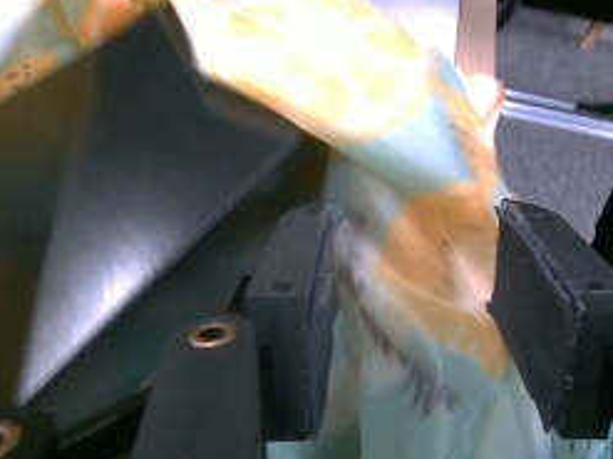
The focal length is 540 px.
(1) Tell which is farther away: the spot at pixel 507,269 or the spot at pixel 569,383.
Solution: the spot at pixel 507,269
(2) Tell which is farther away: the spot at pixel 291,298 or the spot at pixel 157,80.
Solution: the spot at pixel 157,80
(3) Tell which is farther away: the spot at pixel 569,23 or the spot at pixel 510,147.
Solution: the spot at pixel 569,23
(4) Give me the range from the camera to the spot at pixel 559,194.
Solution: approximately 100.9 centimetres
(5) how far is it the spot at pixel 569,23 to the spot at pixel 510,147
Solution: approximately 50.9 centimetres
